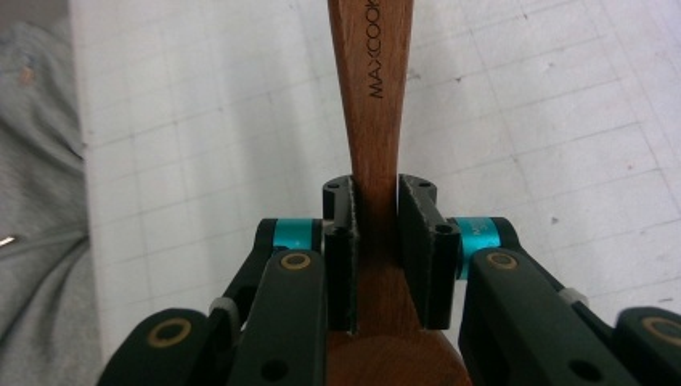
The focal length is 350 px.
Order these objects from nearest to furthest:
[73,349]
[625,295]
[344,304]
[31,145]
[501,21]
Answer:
[344,304] → [625,295] → [501,21] → [73,349] → [31,145]

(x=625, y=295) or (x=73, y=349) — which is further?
(x=73, y=349)

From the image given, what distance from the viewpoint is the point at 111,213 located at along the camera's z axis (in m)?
0.163

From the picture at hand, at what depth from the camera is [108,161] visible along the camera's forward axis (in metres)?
0.169

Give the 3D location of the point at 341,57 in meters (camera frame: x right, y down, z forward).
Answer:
(0.000, -0.030, 0.078)

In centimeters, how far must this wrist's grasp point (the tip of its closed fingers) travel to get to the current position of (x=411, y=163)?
4.4

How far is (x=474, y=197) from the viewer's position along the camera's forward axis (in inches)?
5.49

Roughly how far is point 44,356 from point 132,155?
182 mm

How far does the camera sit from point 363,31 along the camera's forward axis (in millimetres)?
76

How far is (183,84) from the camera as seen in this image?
17.0cm

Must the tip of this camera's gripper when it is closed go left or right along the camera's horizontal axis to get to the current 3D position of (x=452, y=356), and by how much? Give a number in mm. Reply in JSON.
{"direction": "right", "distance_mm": 19}

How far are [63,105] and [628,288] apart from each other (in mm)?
381

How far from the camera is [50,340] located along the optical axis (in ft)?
0.801

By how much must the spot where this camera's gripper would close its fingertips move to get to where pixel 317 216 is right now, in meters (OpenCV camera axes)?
(-0.019, 0.004, 0.035)

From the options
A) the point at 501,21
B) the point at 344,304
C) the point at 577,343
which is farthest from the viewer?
the point at 501,21

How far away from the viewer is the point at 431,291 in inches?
2.72

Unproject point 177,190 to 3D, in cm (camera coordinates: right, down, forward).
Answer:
(-7.5, -0.1, 16.0)

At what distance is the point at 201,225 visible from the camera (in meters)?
0.155

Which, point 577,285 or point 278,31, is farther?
point 278,31

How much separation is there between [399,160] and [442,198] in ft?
0.078

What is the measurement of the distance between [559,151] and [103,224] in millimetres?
202

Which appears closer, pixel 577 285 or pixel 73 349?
pixel 577 285

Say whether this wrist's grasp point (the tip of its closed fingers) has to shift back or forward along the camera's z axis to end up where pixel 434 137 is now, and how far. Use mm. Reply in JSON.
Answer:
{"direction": "forward", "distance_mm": 34}

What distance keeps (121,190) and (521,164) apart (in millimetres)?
178

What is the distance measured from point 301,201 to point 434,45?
0.295ft

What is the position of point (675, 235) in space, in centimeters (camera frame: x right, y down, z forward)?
(12.2, 1.6, 12.7)

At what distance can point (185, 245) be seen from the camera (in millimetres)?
155
